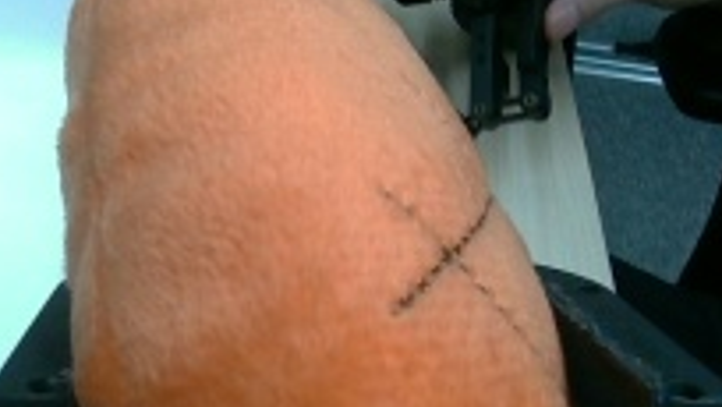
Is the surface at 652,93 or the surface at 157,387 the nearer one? the surface at 157,387
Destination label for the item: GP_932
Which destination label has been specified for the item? The specified destination label is GP_932.
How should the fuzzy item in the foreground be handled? Grip it gently but securely.
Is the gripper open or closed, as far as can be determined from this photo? It cannot be determined clearly.
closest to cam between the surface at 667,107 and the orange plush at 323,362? the orange plush at 323,362
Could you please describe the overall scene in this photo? A large, fuzzy orange object marked with two crossing dark stitched lines fills much of the view. Behind it are a pale, flat surface and a dark grey floor, with black mechanical parts and part of a person's hand near the top. A bright, pale area is visible along the left side.
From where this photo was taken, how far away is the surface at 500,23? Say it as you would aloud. thirty-six centimetres
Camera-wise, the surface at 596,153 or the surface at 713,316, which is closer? the surface at 713,316
